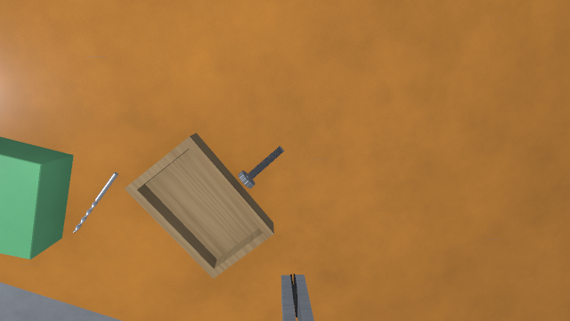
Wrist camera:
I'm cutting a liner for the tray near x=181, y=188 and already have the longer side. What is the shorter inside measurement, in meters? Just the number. 0.047
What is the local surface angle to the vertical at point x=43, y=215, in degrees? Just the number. 0
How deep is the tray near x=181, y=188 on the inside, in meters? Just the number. 0.013
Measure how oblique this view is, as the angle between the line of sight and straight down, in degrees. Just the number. 13
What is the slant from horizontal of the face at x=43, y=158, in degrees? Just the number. 90
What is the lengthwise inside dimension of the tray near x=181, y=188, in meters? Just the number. 0.081
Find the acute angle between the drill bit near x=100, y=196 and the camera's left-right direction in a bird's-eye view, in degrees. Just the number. 51
